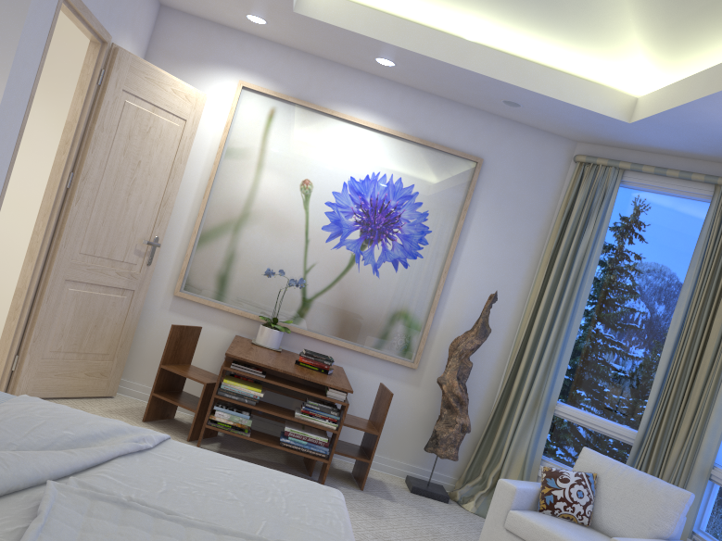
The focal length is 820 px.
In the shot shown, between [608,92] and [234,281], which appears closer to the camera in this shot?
[608,92]

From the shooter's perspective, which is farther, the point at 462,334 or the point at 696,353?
the point at 462,334

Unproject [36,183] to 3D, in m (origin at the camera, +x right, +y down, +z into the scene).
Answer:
(-2.09, -0.56, 5.24)

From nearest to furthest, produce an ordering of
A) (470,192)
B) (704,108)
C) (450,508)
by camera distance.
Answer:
(704,108) < (450,508) < (470,192)

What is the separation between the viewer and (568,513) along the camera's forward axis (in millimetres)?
4155

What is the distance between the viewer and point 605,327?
5.28 metres

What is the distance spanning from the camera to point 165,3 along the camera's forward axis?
17.1ft

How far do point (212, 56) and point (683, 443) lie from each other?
371cm

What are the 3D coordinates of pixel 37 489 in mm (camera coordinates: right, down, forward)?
(-789, 534, 1963)

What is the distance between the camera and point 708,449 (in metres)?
4.47

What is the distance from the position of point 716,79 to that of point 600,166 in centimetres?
154

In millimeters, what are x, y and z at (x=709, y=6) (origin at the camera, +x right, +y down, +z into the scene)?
(1582, -1198, 3820)

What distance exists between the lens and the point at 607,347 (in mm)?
5248

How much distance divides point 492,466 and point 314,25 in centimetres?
300

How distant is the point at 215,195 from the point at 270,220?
388 millimetres

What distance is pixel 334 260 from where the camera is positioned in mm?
5419

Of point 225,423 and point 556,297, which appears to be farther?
point 556,297

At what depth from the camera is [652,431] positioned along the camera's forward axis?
4.86 meters

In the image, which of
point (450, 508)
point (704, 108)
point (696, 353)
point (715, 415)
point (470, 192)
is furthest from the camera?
point (470, 192)

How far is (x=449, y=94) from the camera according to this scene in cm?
533

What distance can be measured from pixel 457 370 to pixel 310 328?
3.28ft

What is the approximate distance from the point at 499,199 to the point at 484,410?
1.42 meters

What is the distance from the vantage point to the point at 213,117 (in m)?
5.33
